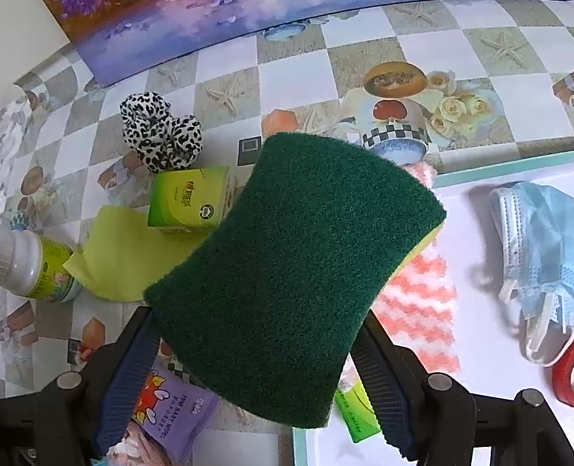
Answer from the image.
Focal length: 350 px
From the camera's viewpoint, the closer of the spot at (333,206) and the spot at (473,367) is the spot at (333,206).
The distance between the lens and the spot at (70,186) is 327 mm.
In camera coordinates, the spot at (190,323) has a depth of 106 mm.
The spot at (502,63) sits 233 mm from the camera.
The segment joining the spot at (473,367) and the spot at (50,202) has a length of 434 mm.
